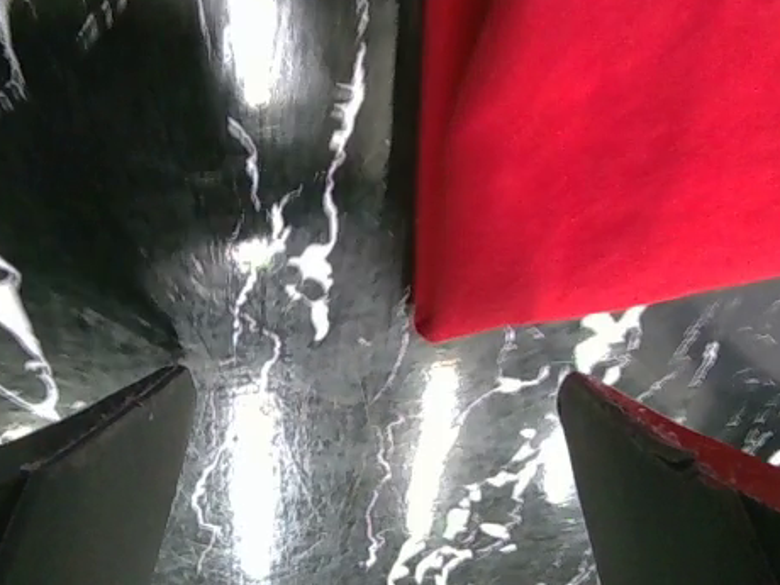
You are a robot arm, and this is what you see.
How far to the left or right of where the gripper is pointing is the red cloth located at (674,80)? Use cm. right: 6.4 cm
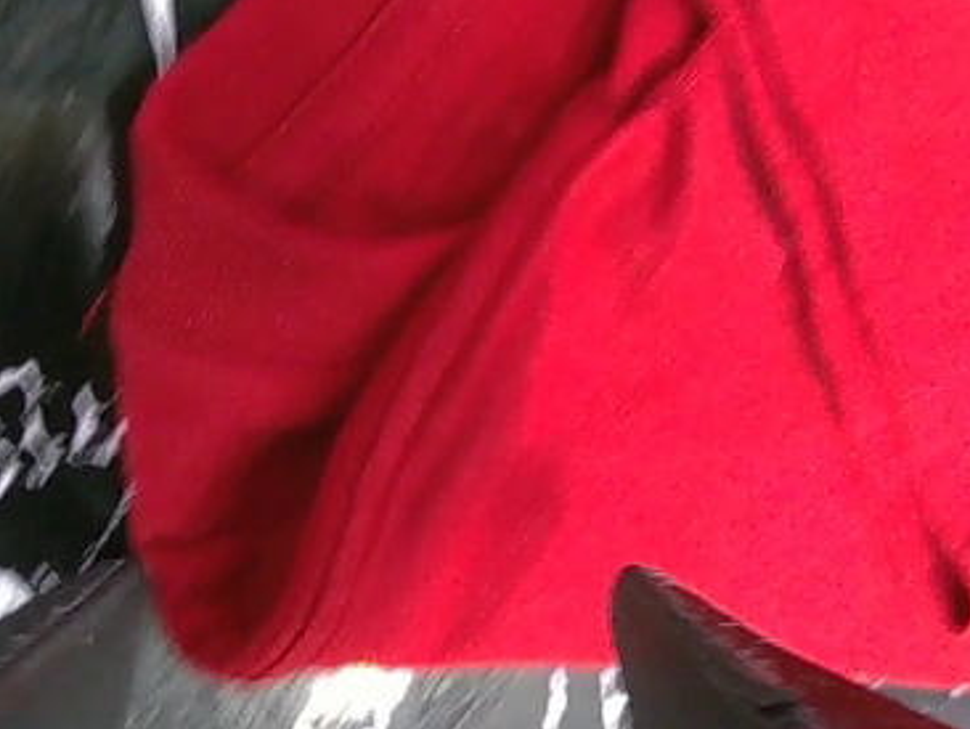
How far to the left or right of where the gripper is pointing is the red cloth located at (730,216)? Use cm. right: 5.3 cm
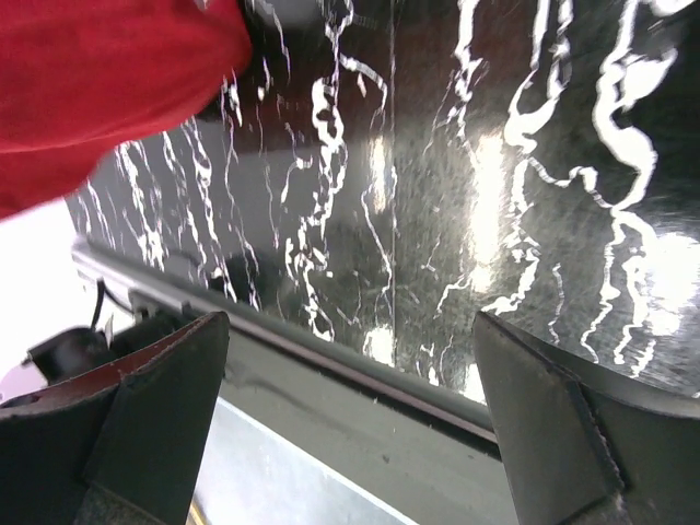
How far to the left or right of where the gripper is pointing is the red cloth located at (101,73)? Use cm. left: 12.4 cm
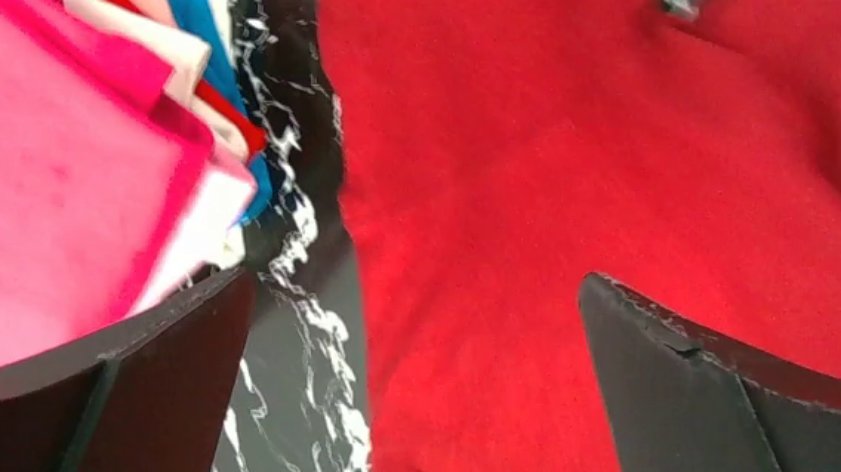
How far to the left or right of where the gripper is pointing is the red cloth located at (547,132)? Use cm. right: 6.3 cm
